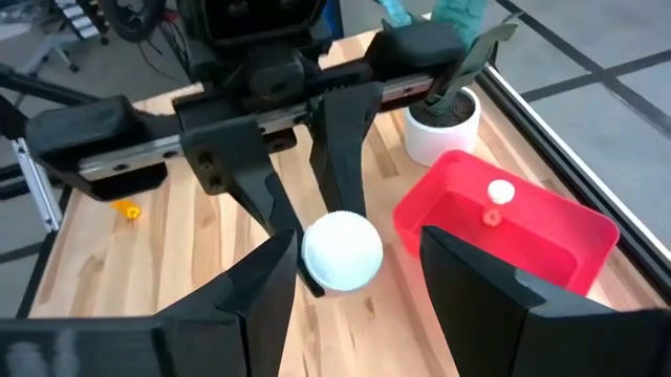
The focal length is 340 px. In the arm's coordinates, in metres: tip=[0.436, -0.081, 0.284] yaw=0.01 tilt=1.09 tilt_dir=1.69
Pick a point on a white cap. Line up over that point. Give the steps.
White cap: pixel (341, 250)
Spot straight below the gripper: (367, 248)
Offset right in the picture: about -0.008 m
Offset up in the picture: about 0.000 m
Picture right, in the arm's axes = (cos(yaw), sin(yaw)) = (cos(0.01), sin(0.01)) = (1.000, 0.010)
Picture up, in the arm's axes = (-sin(yaw), cos(yaw)) = (-0.010, 1.000)
Move = offset right * picture right + offset up * picture up = -0.008 * (1.000, 0.010) + 0.000 * (-0.010, 1.000) = (-0.008, 0.000) m
Goal = tip + move = (0.436, -0.081) + (-0.008, 0.000) = (0.428, -0.081) m
Distance to move = sqrt((-0.008)^2 + 0.000^2) = 0.008 m
Lined up already (within 0.02 m)? 0.008 < 0.02, so yes
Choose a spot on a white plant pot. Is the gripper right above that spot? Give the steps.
White plant pot: pixel (430, 140)
Spot straight below the gripper: (367, 248)
Offset right in the picture: about 0.072 m
Offset up in the picture: about 0.281 m
Picture right, in the arm's axes = (cos(yaw), sin(yaw)) = (cos(0.01), sin(0.01)) = (1.000, 0.010)
Picture up, in the arm's axes = (-sin(yaw), cos(yaw)) = (-0.010, 1.000)
Move = offset right * picture right + offset up * picture up = 0.072 * (1.000, 0.010) + 0.281 * (-0.010, 1.000) = (0.069, 0.282) m
Goal = tip + move = (0.436, -0.081) + (0.069, 0.282) = (0.505, 0.201) m
Distance to move = sqrt(0.069^2 + 0.282^2) = 0.290 m
Lined up (within 0.02 m)? 0.290 >= 0.02, so no
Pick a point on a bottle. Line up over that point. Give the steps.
Bottle: pixel (499, 189)
Spot straight below the gripper: (367, 248)
Offset right in the picture: about 0.127 m
Offset up in the picture: about 0.182 m
Picture right, in the arm's axes = (cos(yaw), sin(yaw)) = (cos(0.01), sin(0.01)) = (1.000, 0.010)
Picture up, in the arm's axes = (-sin(yaw), cos(yaw)) = (-0.010, 1.000)
Move = offset right * picture right + offset up * picture up = 0.127 * (1.000, 0.010) + 0.182 * (-0.010, 1.000) = (0.125, 0.183) m
Goal = tip + move = (0.436, -0.081) + (0.125, 0.183) = (0.561, 0.102) m
Distance to move = sqrt(0.125^2 + 0.183^2) = 0.222 m
Lined up already (within 0.02 m)? 0.222 >= 0.02, so no
